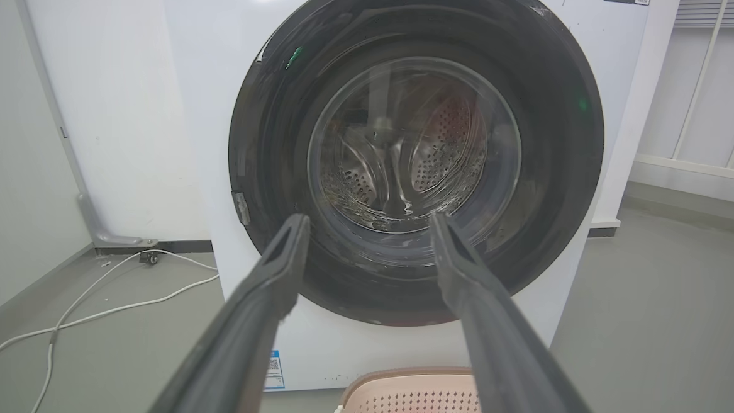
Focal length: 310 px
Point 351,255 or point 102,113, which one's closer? point 351,255
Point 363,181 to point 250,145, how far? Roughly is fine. 182mm
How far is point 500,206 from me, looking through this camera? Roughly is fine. 477mm
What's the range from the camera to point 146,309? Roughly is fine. 897mm
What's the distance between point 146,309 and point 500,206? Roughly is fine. 993mm
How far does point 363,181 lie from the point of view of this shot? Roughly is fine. 502mm
